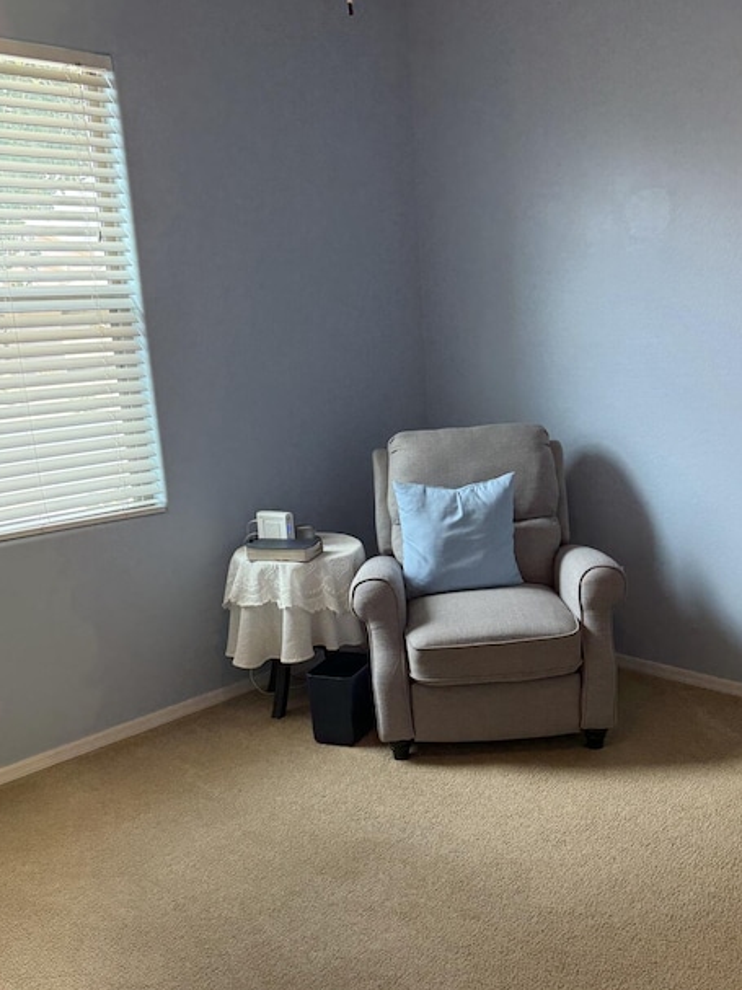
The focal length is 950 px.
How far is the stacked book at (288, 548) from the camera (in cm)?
341.7
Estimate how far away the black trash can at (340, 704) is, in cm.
330.1
